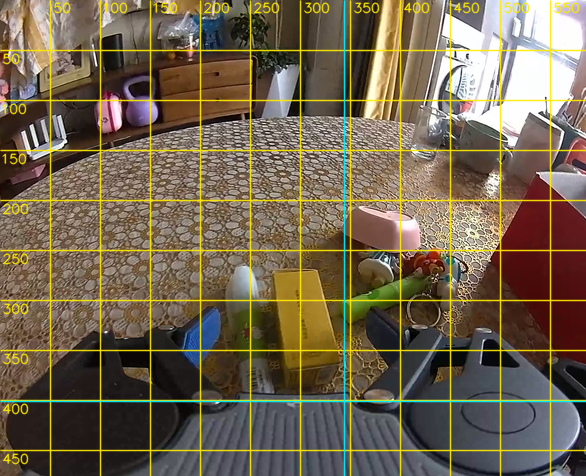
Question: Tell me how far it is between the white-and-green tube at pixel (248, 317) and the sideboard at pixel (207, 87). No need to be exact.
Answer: About 144 cm

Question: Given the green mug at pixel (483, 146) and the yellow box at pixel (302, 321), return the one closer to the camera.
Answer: The yellow box

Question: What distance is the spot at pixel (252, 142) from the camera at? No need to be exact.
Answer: About 41 cm

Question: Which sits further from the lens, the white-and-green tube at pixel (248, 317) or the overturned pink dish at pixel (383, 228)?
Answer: The overturned pink dish

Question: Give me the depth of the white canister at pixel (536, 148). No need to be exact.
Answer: About 38 cm

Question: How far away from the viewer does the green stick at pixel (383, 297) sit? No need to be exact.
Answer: About 20 cm

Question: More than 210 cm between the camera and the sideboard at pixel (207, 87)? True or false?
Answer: False

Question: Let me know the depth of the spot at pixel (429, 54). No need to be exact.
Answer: About 130 cm

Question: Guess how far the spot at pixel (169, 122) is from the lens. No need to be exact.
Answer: About 132 cm

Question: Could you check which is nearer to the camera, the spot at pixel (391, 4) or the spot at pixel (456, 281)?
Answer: The spot at pixel (456, 281)

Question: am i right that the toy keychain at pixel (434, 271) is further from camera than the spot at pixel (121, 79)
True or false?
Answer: False

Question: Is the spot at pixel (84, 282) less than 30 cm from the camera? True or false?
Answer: True

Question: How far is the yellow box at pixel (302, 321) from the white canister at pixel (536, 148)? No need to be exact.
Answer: About 54 cm

